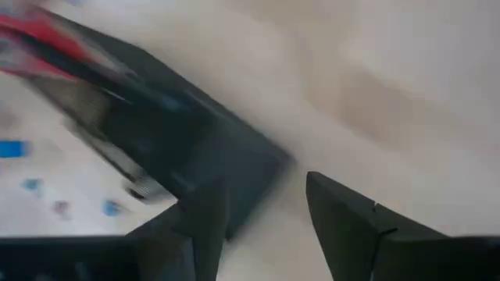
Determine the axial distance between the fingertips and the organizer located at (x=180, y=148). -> Moving straight along its axis, the tool tip reaches the level of the organizer located at (x=180, y=148) after 129 mm.
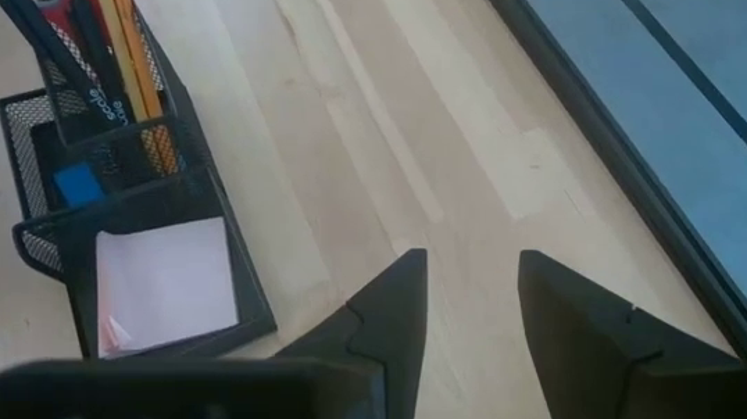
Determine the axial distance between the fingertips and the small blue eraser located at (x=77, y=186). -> Moving straight along its axis, the tool tip reaches the level of the small blue eraser located at (x=77, y=186) after 167 mm.
